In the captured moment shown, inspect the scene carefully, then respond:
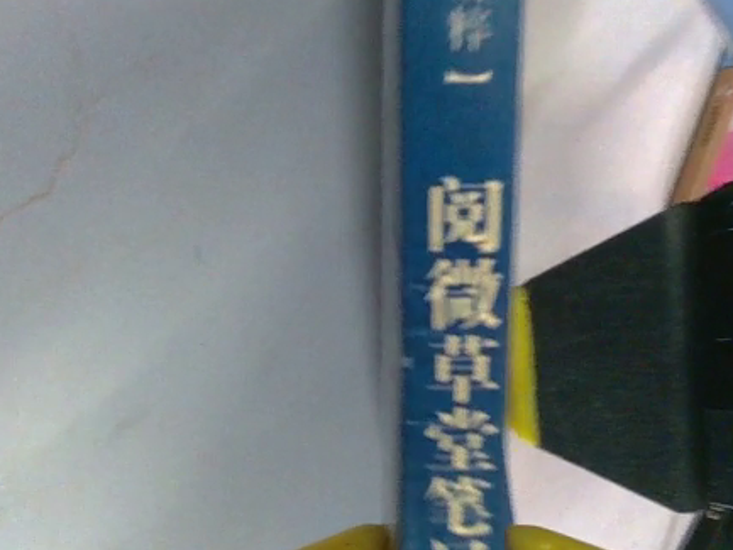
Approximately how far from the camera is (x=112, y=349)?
0.130 meters

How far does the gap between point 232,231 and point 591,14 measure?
14.2cm

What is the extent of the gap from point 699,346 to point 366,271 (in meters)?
0.079

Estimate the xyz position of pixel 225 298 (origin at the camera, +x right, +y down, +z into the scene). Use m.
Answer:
(-0.029, 0.005, 0.143)

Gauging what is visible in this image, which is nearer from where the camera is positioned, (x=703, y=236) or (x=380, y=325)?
(x=703, y=236)

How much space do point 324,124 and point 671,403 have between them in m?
0.095

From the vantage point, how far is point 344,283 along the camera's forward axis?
16.1cm

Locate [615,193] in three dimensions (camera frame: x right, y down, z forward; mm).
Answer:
(87, -29, 228)

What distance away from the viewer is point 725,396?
0.115 meters

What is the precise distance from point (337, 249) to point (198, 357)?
40mm

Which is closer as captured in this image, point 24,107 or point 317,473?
point 24,107

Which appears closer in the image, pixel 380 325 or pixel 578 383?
pixel 578 383

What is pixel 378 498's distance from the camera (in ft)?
0.565

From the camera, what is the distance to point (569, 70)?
0.207 metres

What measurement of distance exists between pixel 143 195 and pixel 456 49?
0.287 ft

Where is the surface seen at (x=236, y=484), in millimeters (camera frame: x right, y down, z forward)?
(-28, 46, 147)

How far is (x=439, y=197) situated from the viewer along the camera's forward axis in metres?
0.062

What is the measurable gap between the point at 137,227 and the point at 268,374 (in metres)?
0.042

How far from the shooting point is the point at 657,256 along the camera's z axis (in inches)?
4.57

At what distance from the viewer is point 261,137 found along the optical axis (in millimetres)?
145

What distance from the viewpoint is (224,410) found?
0.144 metres
